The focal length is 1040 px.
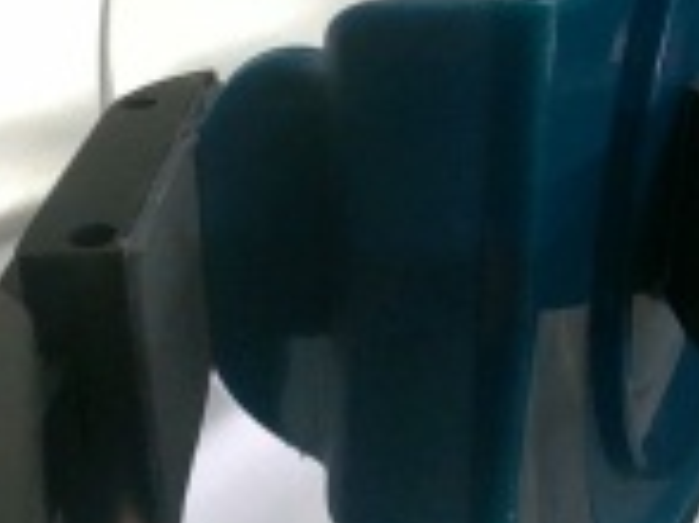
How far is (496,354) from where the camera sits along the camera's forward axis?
0.093 metres

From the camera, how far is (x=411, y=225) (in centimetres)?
9.1

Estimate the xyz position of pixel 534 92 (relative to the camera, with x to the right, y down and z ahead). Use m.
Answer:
(0.015, -0.014, 0.084)

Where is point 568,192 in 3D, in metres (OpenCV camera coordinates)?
(0.020, -0.006, 0.092)

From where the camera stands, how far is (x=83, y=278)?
0.252 feet

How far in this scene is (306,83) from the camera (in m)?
0.098

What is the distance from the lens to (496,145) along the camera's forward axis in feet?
0.282

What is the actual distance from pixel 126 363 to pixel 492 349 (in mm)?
33

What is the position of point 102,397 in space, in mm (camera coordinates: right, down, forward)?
(-19, 10, 80)

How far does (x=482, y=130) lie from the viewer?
8.6 cm

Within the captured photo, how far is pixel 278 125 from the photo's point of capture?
9.9 cm

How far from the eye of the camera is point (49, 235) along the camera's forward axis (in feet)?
0.263

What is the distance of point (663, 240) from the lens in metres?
0.107
